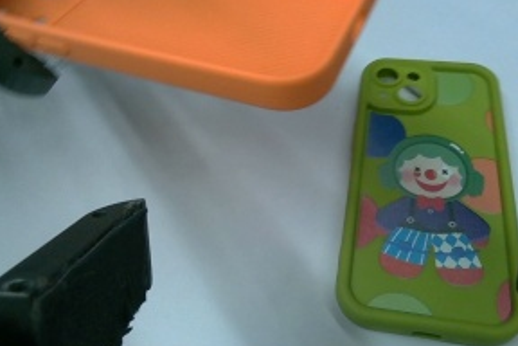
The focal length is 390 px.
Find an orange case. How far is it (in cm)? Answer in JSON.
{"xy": [211, 22], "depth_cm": 14.1}
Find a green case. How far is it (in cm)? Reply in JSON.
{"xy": [430, 202], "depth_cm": 18.0}
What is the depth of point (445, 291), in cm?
15.8
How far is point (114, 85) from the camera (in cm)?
25.9
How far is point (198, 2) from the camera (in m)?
0.148
